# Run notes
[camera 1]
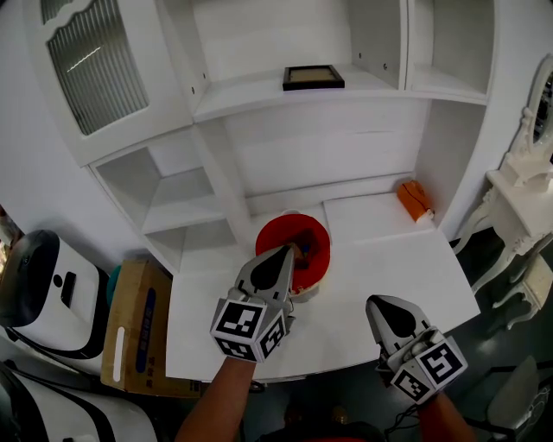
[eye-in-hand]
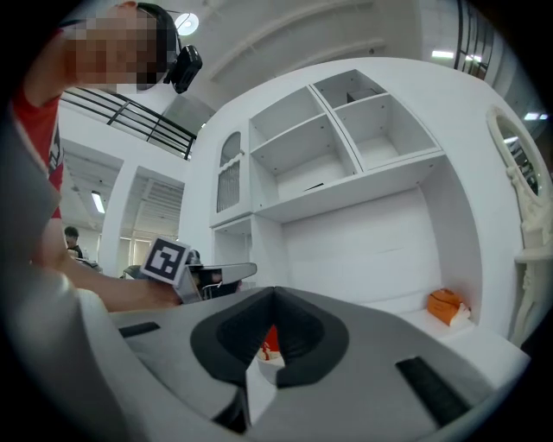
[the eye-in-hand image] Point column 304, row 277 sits 572 mm from the camera.
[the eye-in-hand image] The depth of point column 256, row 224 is 496 mm.
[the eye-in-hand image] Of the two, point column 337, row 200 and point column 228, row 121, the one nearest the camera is point column 337, row 200.
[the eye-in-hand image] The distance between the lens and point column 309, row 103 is 591 mm.
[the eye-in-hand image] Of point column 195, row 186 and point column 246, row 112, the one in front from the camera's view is point column 246, row 112.
